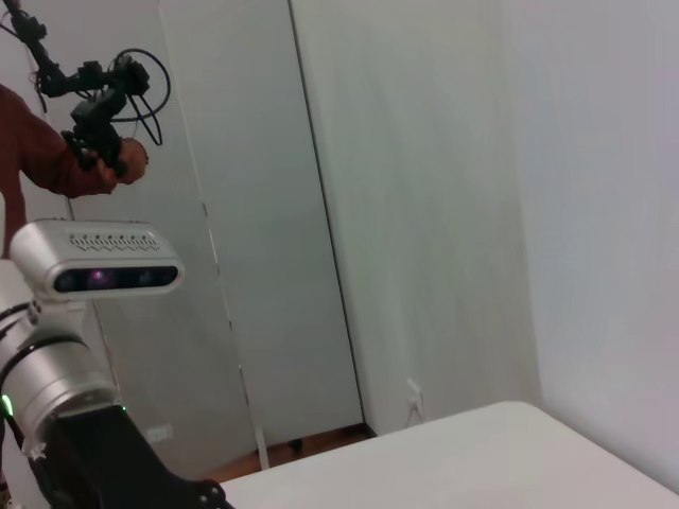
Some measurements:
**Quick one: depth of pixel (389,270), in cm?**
~172.7 cm.

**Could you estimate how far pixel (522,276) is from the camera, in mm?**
~1080 mm.

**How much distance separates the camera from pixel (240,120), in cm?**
~206.9 cm.

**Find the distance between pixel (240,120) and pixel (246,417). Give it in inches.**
~41.2 in.

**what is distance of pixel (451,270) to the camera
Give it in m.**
~1.358 m.

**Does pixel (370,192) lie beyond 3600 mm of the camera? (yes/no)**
No.

